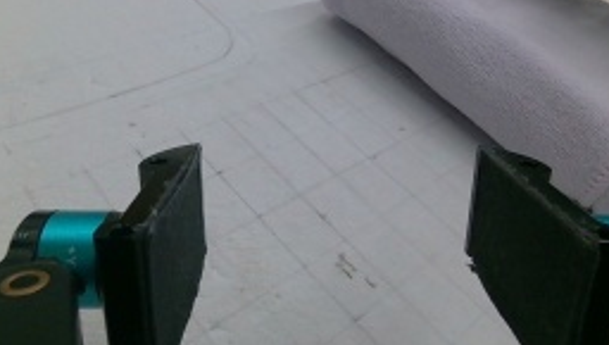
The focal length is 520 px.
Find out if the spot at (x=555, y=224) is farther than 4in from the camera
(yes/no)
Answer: no
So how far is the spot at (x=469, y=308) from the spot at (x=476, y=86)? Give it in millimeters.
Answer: around 103mm
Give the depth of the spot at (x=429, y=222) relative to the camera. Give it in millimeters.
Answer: around 194mm
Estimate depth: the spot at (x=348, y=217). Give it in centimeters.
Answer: around 18.5cm
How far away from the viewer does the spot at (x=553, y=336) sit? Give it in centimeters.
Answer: around 7.8cm
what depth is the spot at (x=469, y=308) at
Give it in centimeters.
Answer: around 17.0cm
